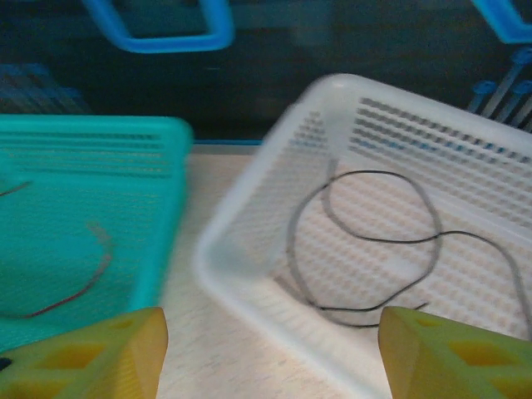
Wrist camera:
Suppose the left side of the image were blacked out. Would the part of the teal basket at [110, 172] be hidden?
yes
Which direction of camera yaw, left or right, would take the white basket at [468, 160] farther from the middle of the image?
left
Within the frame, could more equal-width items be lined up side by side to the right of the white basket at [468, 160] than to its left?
no
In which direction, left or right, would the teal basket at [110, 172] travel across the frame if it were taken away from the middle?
left
